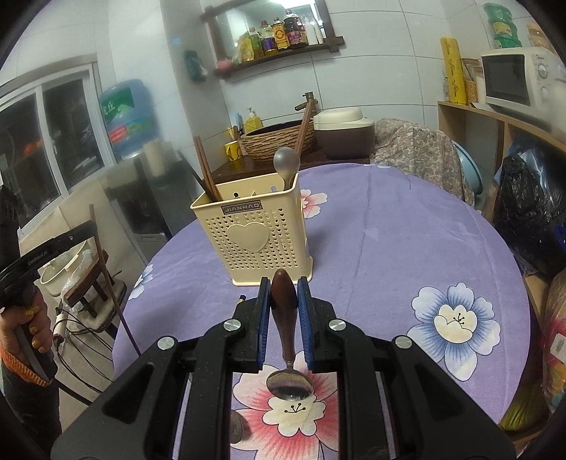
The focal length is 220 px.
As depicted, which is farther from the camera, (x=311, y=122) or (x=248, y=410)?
(x=311, y=122)

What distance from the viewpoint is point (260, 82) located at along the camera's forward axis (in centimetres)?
107.0

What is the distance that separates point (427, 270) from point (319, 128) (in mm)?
641

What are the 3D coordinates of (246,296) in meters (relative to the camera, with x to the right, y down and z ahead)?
(-0.058, 0.105, 0.325)

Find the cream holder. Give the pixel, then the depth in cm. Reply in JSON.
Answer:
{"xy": [255, 234], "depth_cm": 27.8}

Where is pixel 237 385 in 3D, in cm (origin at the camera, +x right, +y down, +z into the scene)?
(-5.5, 18.6, 20.4)

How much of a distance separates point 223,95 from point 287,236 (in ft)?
4.245

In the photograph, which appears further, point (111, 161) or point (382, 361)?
point (111, 161)

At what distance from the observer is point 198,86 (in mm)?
942

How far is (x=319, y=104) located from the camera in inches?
42.33

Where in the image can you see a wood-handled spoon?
(287, 340)

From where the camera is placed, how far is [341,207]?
0.475m

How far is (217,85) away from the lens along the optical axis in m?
1.102

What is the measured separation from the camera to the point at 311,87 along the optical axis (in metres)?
1.028

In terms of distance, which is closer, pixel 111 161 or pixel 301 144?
pixel 301 144

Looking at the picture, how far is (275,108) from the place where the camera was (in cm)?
114.9

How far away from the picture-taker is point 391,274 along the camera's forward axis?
290mm

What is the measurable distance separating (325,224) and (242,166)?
737mm

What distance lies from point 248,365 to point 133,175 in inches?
41.88

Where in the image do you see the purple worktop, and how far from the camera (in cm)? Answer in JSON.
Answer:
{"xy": [389, 248], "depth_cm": 33.4}
